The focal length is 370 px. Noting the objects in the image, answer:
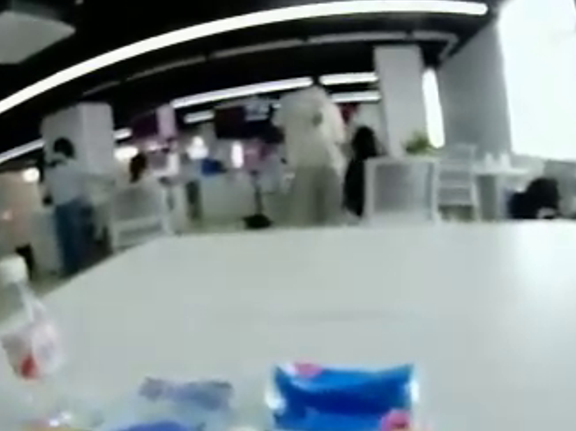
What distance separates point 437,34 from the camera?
4.686 meters

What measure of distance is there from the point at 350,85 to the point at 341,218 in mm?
3187

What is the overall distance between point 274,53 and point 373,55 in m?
1.461

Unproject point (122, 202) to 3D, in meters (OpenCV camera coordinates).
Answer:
(-1.343, -0.138, 2.879)

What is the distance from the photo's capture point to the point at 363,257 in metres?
0.786

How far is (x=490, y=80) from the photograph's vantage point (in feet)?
13.088

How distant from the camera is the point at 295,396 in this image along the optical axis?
30.3cm

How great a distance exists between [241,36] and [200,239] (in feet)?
14.096

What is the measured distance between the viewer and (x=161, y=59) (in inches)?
183.35

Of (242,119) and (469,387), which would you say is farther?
(242,119)

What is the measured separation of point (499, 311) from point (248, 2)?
390.3cm

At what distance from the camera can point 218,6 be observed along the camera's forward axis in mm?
3453

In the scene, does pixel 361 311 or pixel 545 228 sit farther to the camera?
pixel 545 228

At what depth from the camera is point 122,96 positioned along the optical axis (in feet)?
16.181

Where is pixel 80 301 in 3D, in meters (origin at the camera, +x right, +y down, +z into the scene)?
(-0.416, 0.164, 0.657)

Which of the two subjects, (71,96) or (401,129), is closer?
(71,96)

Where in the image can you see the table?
(566,382)

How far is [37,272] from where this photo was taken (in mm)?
3539
